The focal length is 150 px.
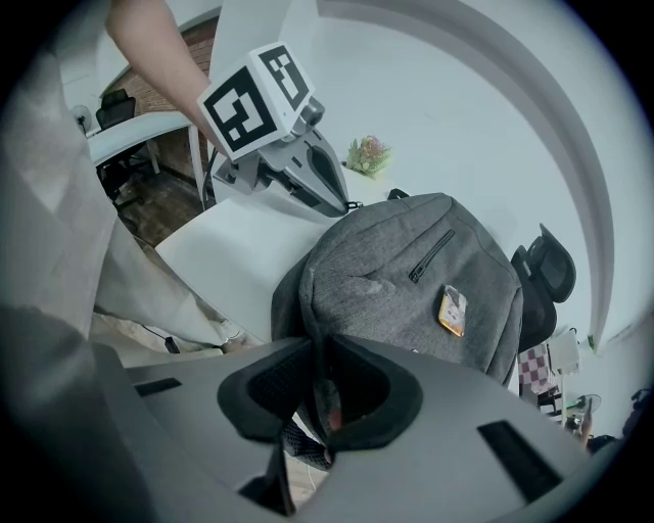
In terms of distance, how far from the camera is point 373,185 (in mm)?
416

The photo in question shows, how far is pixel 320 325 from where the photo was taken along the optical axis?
11.0 cm

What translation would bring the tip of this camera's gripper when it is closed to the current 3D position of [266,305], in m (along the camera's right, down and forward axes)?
(-0.052, -0.006, 0.037)

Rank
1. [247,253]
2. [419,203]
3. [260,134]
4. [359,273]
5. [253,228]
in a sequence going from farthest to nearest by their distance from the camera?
[419,203] → [253,228] → [247,253] → [359,273] → [260,134]

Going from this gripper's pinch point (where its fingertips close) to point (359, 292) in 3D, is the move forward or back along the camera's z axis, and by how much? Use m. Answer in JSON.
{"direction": "forward", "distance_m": 0.026}

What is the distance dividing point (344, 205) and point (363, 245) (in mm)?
73

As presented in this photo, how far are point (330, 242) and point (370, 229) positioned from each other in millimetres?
47

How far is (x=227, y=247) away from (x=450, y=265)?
1.043ft

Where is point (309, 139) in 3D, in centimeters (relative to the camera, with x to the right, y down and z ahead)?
(-1.8, -13.3, 14.7)

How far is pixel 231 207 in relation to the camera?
8.17 inches

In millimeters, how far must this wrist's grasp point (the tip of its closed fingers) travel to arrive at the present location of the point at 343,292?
39

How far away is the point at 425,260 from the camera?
0.191 m

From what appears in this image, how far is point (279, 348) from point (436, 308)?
180 mm

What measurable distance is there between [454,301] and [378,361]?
0.172 metres

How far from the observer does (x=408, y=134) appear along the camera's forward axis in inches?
18.97

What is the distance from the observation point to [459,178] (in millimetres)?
502

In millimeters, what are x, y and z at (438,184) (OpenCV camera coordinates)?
(508, -332, 562)

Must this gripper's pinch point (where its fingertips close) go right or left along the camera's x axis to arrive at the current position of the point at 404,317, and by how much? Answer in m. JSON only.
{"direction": "right", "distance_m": 0.086}

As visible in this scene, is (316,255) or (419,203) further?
(419,203)

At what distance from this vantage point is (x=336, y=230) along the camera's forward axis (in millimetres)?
141

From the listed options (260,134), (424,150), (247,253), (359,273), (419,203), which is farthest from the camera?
(424,150)

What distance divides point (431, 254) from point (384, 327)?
0.465 feet

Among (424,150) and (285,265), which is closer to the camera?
(285,265)

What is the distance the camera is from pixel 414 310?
14.5 cm

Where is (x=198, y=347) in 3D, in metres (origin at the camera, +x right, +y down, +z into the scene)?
(-0.551, 0.389, 0.503)

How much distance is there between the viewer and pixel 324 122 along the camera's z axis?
560 millimetres
